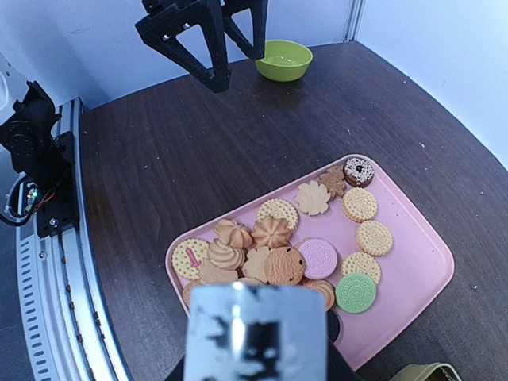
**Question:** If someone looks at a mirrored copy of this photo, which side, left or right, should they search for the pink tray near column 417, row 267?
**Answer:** left

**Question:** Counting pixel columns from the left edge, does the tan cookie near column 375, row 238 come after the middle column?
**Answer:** yes

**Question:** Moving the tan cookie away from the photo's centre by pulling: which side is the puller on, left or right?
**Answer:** right

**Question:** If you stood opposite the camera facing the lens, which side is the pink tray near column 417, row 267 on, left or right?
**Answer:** left

